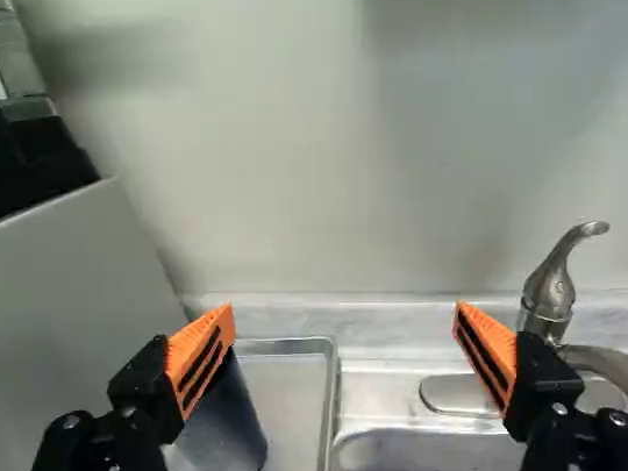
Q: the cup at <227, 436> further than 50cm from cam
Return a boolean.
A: False
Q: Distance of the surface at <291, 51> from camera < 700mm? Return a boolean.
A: True
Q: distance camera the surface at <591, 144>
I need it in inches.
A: Approx. 11.6in.
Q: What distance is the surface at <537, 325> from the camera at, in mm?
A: Approx. 277mm.
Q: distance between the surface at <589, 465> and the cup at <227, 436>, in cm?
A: Approx. 28.4cm.
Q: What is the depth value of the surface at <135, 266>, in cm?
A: Approx. 36.6cm.
